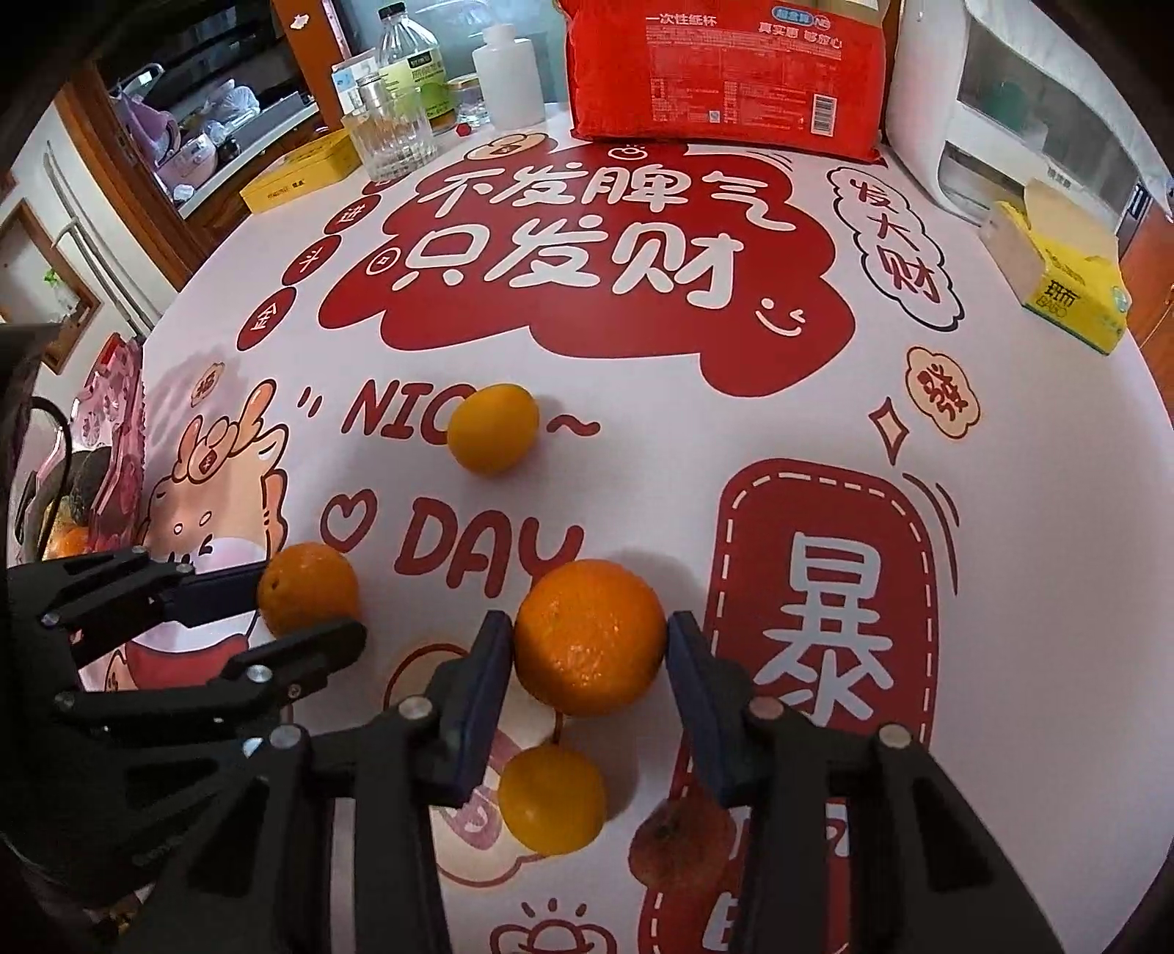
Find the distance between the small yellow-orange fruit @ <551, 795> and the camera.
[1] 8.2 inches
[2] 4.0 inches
2
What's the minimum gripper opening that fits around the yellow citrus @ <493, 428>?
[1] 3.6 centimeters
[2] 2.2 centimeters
1
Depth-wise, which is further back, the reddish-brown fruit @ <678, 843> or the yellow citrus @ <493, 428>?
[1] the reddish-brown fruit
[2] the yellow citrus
2
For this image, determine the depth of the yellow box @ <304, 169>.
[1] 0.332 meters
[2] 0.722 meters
1
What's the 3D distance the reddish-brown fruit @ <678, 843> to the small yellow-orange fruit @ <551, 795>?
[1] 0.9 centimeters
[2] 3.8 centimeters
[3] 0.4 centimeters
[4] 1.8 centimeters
2
